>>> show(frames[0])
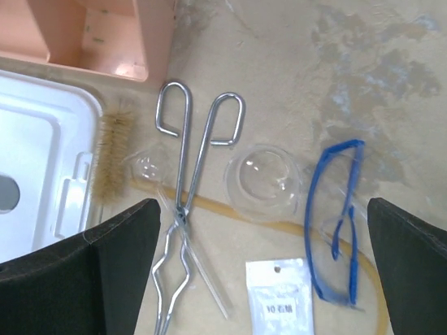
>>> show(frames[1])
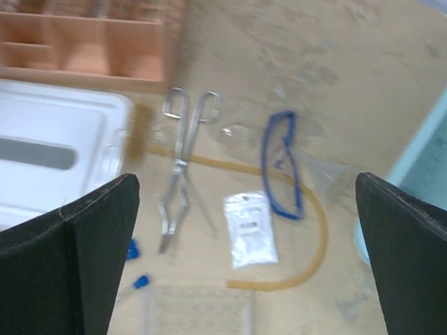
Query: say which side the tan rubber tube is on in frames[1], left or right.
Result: Right.
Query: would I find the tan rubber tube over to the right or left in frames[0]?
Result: Left.
